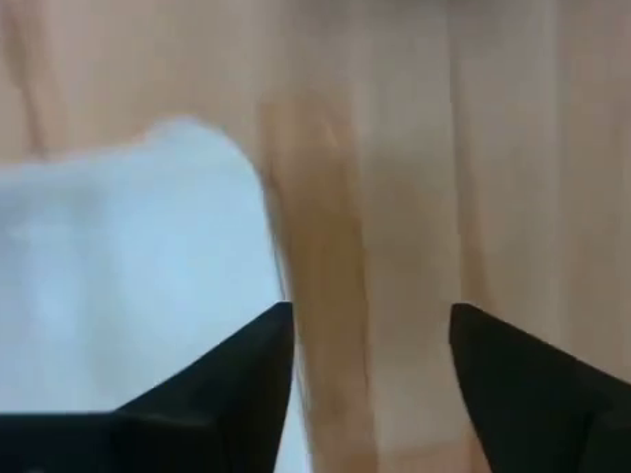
[INFO] farther from camera (pixel [247, 433] vs pixel [490, 143]): pixel [490, 143]
[INFO] distance camera to pixel [435, 191]: 8.0 in
[INFO] viewer distance to pixel [366, 384]: 8.5 in
[INFO] distance from camera to pixel [196, 104]: 8.0 in
[INFO] pixel [479, 130] depth estimate: 7.8 in
